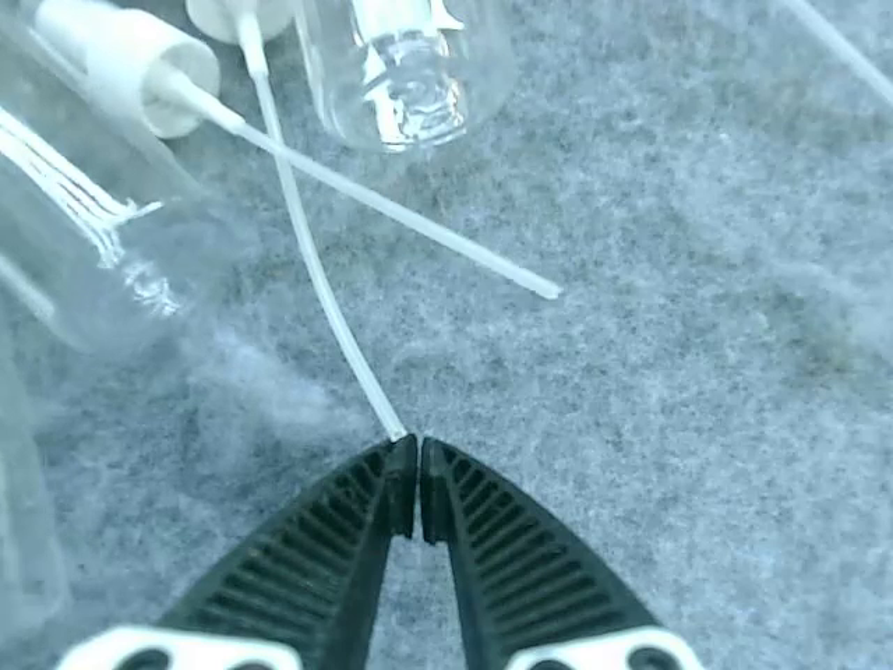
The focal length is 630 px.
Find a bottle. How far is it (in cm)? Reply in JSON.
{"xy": [405, 73], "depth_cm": 15.2}
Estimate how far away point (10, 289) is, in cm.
14.5
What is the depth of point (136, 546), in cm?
13.8
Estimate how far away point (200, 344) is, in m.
0.144
